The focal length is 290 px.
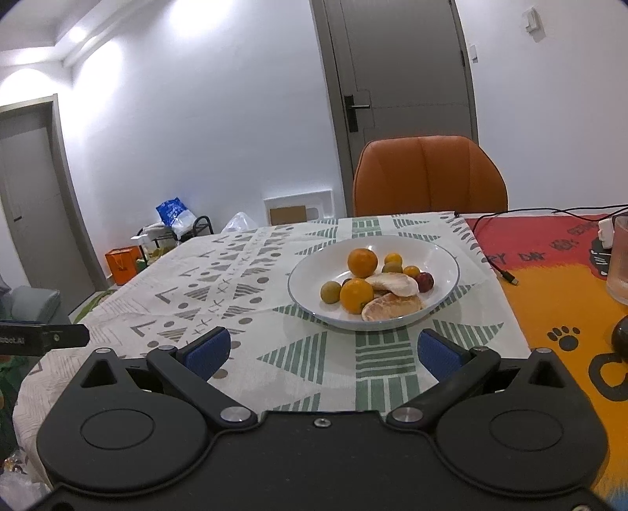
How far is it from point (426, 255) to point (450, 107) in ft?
5.154

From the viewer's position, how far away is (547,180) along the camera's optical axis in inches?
34.33

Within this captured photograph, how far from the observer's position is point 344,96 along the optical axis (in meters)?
1.574

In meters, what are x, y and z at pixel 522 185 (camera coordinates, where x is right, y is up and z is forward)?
(0.931, 0.345, 1.100)

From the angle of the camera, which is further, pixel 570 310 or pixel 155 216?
pixel 155 216

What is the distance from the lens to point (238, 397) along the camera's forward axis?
246 mm

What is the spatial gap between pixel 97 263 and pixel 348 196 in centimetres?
244.6

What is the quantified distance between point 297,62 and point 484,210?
4.747 feet

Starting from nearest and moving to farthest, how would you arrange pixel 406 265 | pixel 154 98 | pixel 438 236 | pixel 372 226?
pixel 406 265, pixel 438 236, pixel 372 226, pixel 154 98

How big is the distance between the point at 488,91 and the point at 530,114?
459mm

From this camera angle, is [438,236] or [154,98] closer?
[438,236]

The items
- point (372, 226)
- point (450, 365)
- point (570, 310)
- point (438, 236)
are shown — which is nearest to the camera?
point (450, 365)

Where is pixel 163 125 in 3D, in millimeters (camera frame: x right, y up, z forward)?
(-1189, 1003, 1794)

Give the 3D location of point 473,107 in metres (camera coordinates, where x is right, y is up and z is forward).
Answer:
(0.928, 0.936, 1.454)

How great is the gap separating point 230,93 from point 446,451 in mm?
2061

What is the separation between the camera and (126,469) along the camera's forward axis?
3.3 cm

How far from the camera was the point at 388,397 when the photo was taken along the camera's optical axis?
0.739 ft

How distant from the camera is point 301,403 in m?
0.234

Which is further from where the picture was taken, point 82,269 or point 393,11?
point 82,269

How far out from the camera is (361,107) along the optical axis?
1587mm

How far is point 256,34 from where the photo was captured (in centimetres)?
144.4

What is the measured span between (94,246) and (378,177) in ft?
9.124

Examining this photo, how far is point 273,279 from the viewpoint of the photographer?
0.441m
